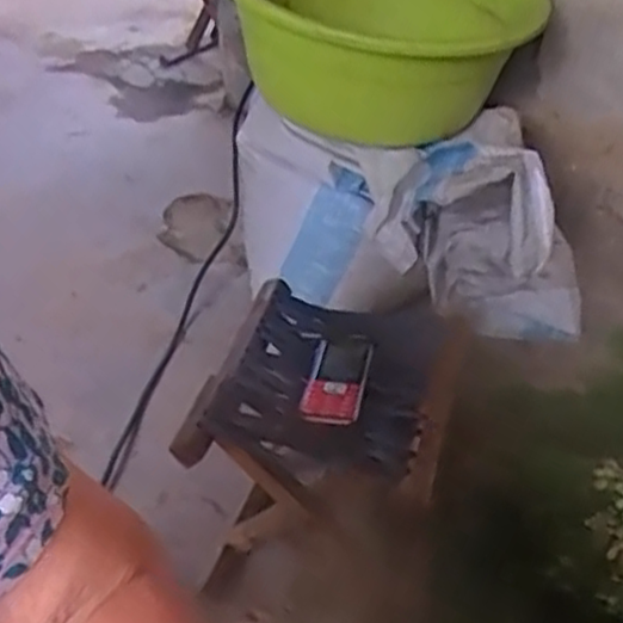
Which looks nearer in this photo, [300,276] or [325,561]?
[325,561]

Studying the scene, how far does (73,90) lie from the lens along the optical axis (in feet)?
6.53

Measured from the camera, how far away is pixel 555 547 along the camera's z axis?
80.7cm

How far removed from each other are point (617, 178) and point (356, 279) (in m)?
0.39

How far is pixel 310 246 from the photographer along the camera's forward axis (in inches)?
45.11

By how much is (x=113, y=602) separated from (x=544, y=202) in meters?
0.73

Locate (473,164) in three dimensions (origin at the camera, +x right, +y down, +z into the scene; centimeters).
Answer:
(18.2, -16.6, 93.1)

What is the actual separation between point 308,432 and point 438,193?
1.065 feet

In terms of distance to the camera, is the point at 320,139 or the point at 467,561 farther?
the point at 320,139

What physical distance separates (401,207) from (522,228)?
0.18 metres

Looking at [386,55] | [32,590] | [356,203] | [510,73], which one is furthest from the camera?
[510,73]

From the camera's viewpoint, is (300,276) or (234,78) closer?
(300,276)

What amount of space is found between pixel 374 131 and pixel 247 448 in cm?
56.8

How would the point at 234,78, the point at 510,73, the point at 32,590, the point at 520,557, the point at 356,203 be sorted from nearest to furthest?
the point at 32,590 → the point at 520,557 → the point at 356,203 → the point at 510,73 → the point at 234,78

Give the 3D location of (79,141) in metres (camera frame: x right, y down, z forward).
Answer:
(-0.489, -0.359, 1.776)

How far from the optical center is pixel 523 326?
1.02m

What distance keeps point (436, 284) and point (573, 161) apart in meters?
0.33

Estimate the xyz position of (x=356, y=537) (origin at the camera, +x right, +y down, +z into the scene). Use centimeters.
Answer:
(4.4, 22.3, 82.1)

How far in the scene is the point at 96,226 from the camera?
1567 mm

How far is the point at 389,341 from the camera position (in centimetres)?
86.3

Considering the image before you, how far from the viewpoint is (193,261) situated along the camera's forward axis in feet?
4.57

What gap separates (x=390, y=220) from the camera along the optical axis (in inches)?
40.44

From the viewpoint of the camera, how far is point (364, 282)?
1137mm
